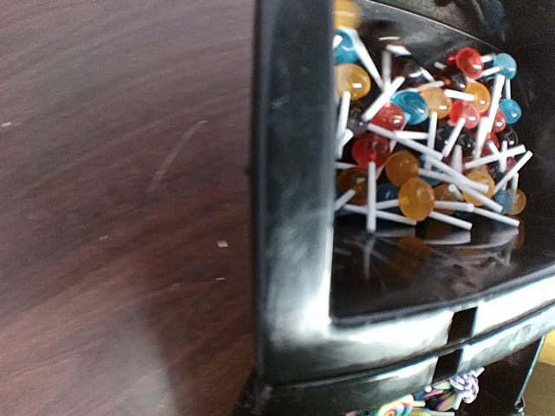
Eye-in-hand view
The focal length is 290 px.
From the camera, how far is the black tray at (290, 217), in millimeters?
37
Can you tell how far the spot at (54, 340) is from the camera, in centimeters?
12.0
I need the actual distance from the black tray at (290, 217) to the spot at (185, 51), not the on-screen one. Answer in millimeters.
180
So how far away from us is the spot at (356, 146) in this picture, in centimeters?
11.0
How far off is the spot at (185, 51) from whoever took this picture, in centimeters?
16.3
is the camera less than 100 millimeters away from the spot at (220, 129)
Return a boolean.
False
